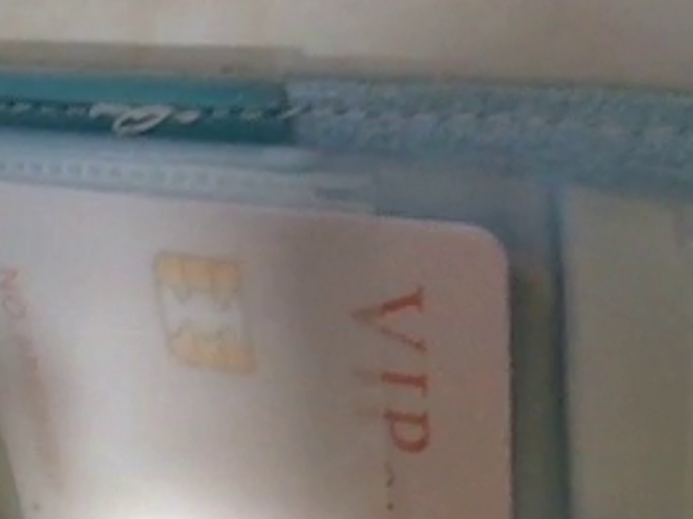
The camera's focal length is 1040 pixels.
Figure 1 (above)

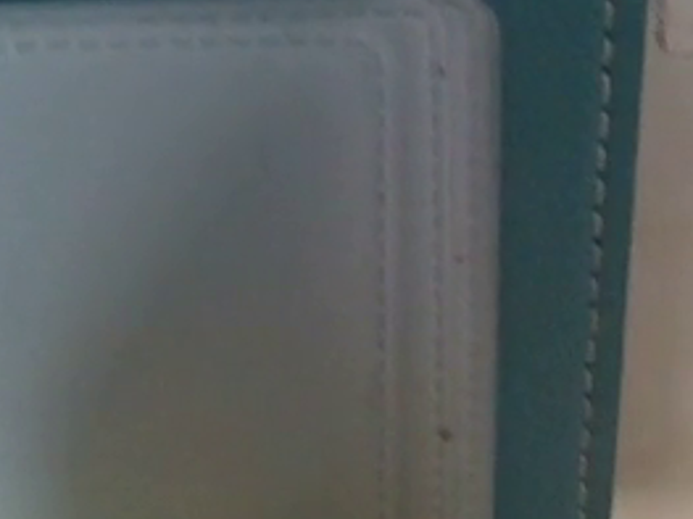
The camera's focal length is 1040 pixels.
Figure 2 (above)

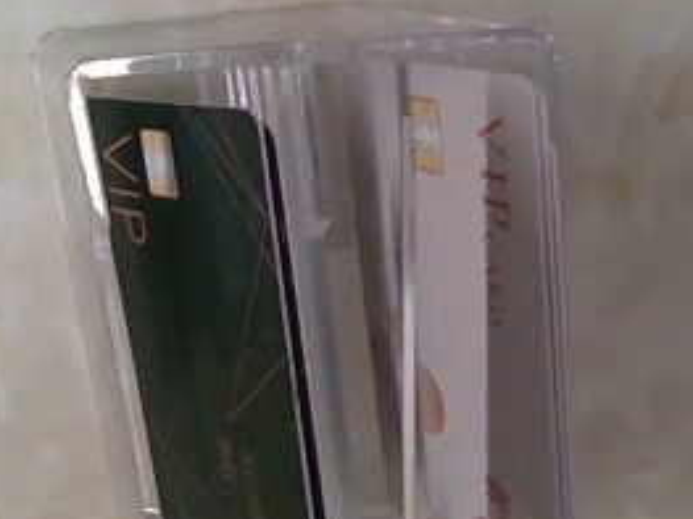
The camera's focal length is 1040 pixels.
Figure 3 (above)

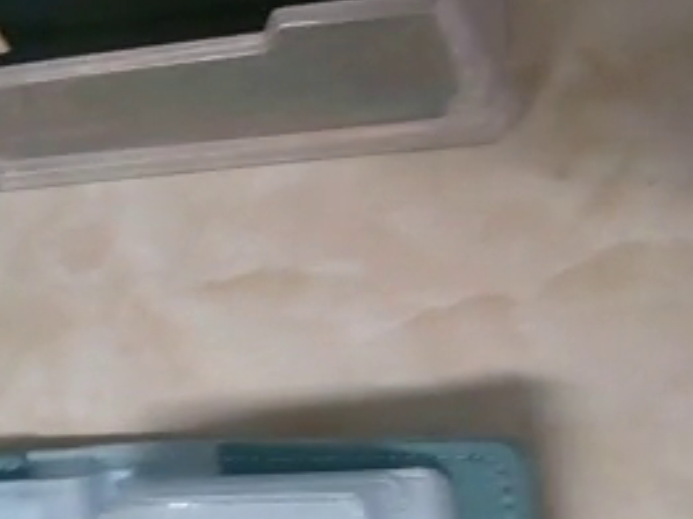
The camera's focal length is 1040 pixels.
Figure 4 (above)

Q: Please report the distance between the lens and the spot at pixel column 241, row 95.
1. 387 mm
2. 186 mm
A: 2
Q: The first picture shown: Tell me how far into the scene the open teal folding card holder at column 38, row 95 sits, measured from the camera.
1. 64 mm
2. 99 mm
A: 2
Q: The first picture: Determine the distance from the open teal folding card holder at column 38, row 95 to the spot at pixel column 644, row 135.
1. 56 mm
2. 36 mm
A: 1
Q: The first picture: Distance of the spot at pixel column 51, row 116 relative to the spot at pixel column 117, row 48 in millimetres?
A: 9 mm
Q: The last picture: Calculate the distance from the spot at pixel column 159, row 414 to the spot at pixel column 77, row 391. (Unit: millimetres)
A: 18 mm
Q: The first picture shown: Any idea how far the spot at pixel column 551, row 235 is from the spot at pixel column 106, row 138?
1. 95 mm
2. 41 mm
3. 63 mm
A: 2
